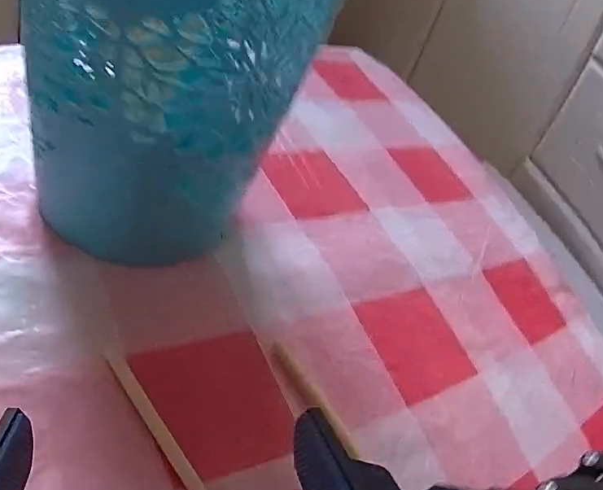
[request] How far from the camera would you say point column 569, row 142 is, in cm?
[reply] Roughly 76.0 centimeters.
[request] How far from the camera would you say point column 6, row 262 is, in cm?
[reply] Roughly 18.4 centimeters.
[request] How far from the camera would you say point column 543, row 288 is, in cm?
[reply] Roughly 31.8 centimeters.
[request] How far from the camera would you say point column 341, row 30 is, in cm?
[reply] Roughly 118.4 centimeters.
